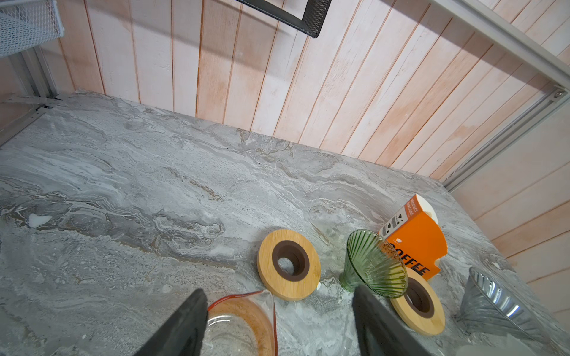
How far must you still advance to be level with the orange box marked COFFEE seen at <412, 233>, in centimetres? 22.4 cm.
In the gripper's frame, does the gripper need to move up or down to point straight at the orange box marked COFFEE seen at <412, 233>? Down.
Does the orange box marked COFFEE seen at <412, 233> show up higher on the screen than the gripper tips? Yes.
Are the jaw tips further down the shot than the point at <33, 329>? No.
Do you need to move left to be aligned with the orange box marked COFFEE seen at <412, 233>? No.
